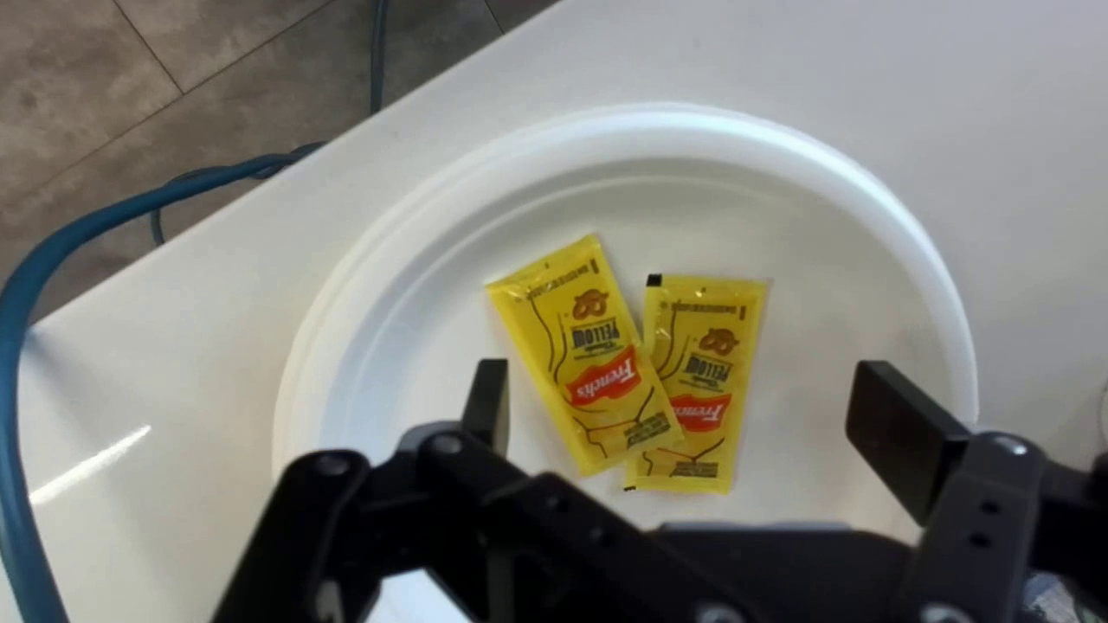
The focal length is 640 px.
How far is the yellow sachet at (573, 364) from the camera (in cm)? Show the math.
Real span ≈ 3.6 cm
Opposite edges: (536, 383), (637, 335)
Apparent span = √((637 − 536)² + (383 − 335)²) = 112 px
Distance from the camera = focal length × real span ÷ apparent span = 640 × 3.6 ÷ 112 = 20.6 cm
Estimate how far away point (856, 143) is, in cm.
19.7
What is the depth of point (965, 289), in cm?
21.8
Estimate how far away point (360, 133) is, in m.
0.181
